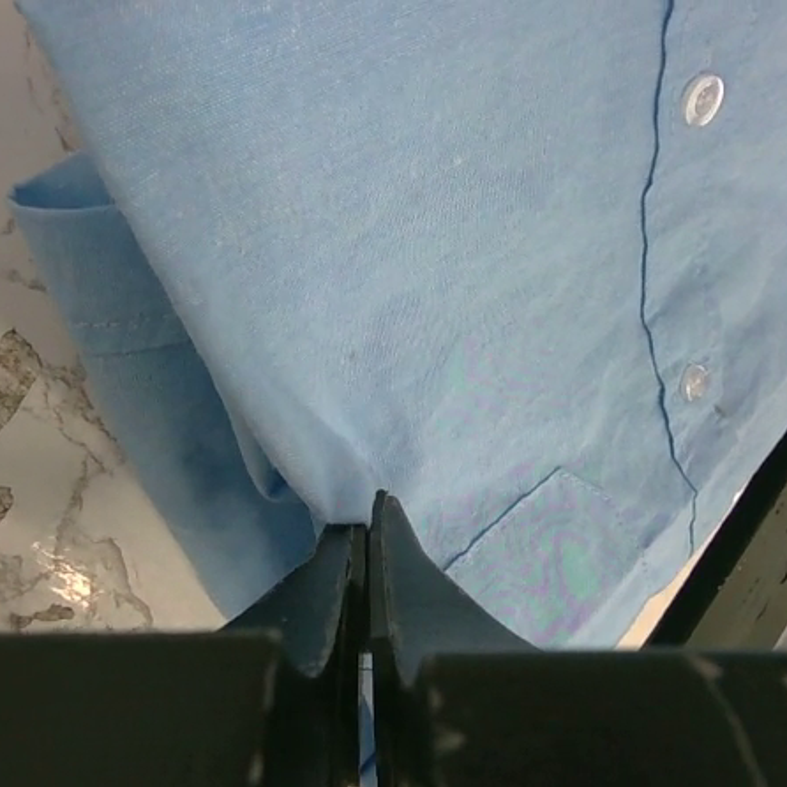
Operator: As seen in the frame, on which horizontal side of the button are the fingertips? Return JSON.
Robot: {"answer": "left"}
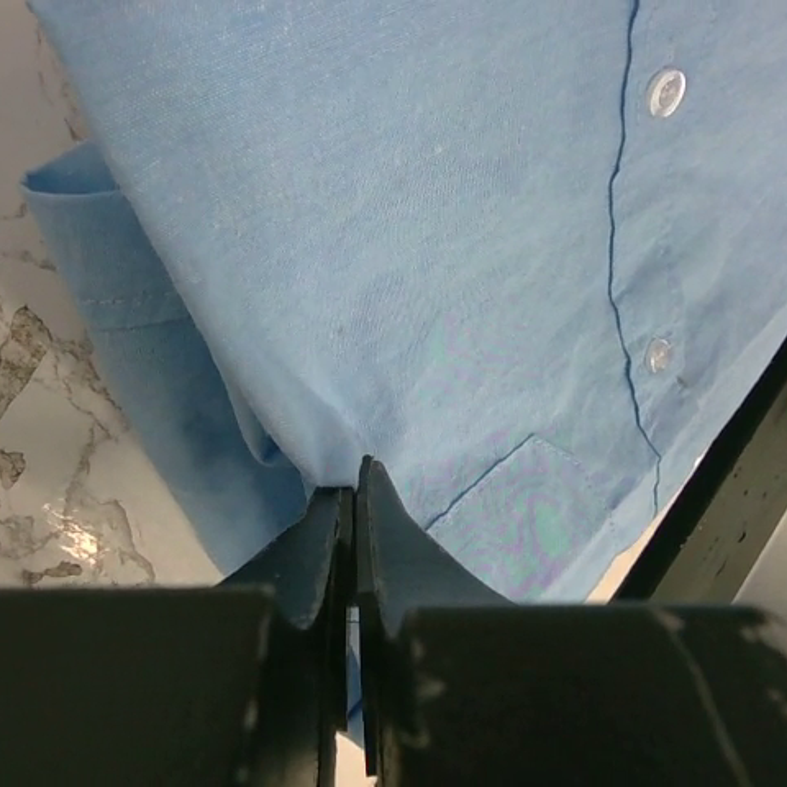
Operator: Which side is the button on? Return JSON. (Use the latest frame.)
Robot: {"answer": "right"}
